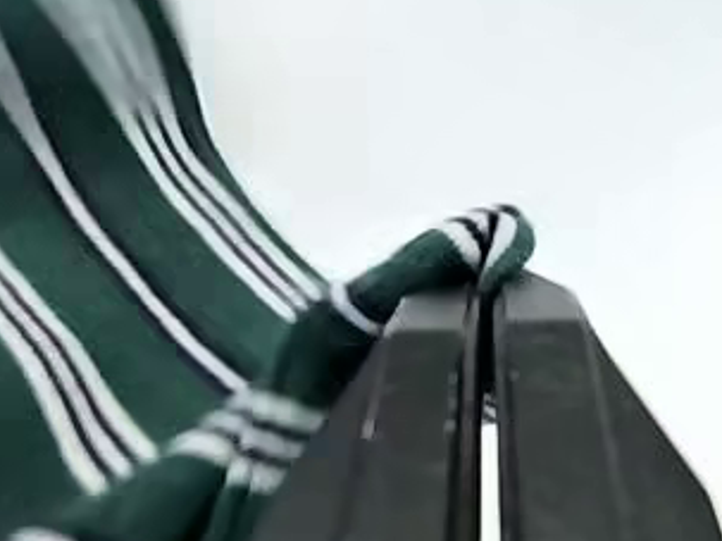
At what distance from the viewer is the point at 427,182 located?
0.201m

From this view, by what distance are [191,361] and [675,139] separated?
0.480ft

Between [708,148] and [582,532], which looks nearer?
[582,532]

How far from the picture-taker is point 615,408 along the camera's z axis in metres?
0.065

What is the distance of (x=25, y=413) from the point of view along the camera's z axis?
0.541 ft

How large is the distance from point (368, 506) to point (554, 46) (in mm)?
192

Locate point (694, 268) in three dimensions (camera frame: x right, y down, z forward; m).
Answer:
(0.091, 0.000, 0.186)

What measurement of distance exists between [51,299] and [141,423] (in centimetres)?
3.7

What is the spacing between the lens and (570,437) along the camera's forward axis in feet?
0.208

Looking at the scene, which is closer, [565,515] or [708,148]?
[565,515]

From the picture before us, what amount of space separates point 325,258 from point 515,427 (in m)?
0.115

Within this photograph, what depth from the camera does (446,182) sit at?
201mm

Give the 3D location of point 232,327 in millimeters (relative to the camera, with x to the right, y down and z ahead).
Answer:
(-27, 12, 169)

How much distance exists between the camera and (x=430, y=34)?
0.223 m

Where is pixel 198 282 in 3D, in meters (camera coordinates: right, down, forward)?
(-0.035, 0.002, 0.176)

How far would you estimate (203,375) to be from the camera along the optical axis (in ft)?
0.541

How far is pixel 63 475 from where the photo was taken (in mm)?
158

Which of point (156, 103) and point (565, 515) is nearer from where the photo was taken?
point (565, 515)

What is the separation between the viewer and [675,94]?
0.211 m

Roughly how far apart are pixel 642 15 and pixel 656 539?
0.211m
